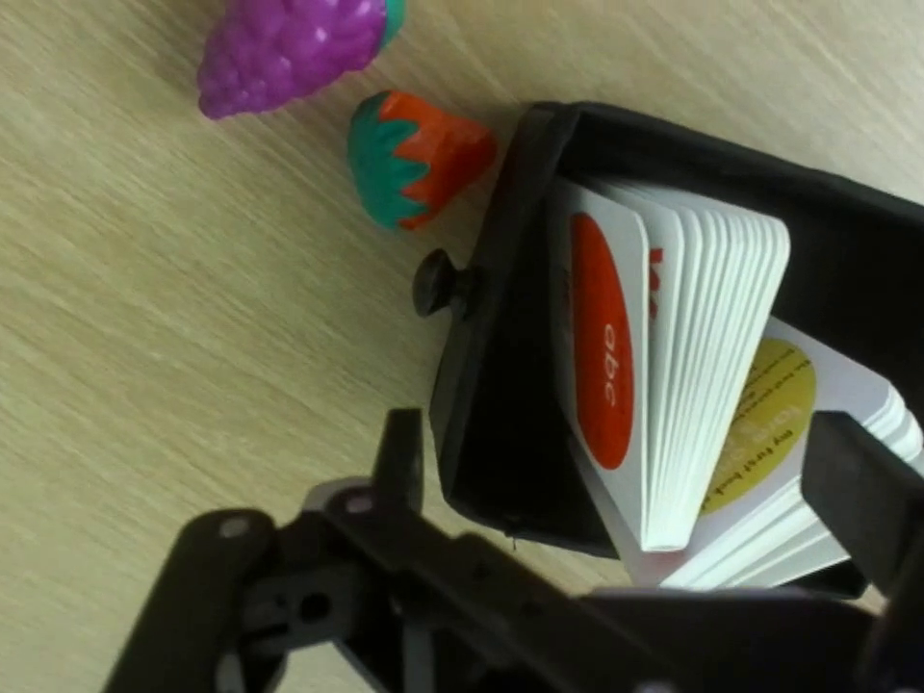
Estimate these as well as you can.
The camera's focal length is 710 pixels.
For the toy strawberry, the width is 4.2 centimetres.
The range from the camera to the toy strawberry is 22.5 centimetres.
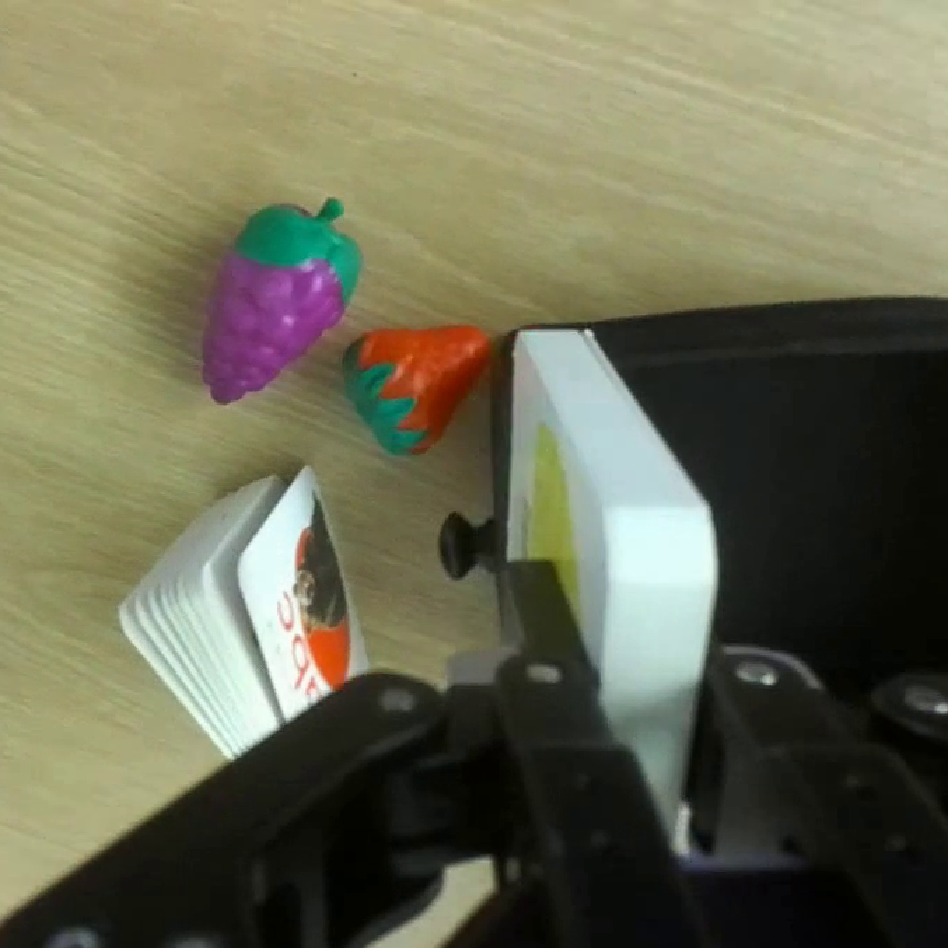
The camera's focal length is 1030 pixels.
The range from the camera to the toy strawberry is 33.9 centimetres.
